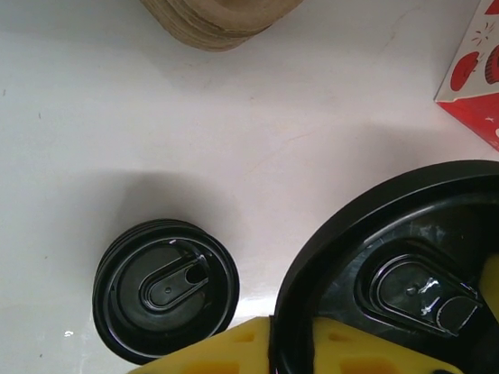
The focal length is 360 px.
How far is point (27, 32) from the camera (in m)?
0.228
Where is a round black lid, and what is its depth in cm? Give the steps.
Location: (166, 287)
Opposite edges: (93, 313), (231, 257)
Span in the image = √((231 - 93)² + (313 - 257)²) = 149 px
Physical span ≈ 8.8 cm
Depth = focal length · physical span / span in the image = 360 · 8.8 / 149 = 21.3 cm
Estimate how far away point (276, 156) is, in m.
0.294
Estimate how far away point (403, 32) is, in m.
0.319
